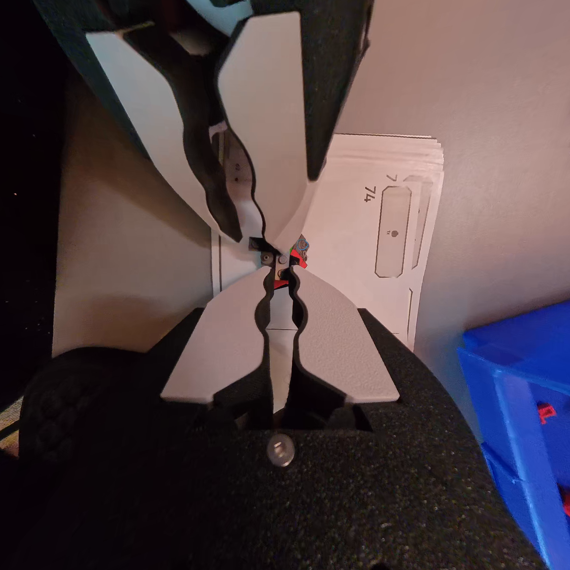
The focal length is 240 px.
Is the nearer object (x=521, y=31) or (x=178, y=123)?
(x=178, y=123)

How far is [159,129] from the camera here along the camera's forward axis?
89 mm

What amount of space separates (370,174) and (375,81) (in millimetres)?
50

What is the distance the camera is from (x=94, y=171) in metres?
0.151

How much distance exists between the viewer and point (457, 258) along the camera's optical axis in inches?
5.91

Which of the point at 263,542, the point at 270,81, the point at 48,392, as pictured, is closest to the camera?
the point at 263,542

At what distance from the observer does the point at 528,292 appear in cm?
15.1

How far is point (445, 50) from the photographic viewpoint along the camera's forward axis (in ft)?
0.437

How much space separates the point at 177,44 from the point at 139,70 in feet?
0.051

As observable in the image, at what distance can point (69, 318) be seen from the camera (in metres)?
0.166

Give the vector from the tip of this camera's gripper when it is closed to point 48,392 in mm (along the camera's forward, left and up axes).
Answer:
(12, 152, -80)

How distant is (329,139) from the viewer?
7.2 centimetres

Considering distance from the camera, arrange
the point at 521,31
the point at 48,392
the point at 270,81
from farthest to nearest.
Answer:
the point at 48,392 → the point at 521,31 → the point at 270,81

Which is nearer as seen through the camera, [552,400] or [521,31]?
[521,31]

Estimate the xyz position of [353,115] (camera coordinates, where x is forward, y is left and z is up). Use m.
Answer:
(0.140, -0.040, 0.099)

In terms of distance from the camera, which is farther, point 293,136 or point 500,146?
point 500,146

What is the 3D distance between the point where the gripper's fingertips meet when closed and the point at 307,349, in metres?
0.074

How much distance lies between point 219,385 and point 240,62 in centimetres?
8.7

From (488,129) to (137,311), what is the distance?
0.807ft

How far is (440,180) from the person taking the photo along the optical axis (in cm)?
14.4

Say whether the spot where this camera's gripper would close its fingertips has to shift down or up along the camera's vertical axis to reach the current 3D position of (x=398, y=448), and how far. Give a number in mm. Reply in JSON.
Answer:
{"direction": "down", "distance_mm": 44}

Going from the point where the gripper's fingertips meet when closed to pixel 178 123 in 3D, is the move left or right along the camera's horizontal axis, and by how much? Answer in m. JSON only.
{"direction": "left", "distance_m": 0.036}

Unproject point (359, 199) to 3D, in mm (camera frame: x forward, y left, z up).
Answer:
(147, -46, 53)

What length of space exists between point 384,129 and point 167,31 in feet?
0.380

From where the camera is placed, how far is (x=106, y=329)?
0.167 meters

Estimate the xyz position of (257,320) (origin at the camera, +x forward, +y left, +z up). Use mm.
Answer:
(92, 11, -14)

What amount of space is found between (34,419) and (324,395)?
206 millimetres
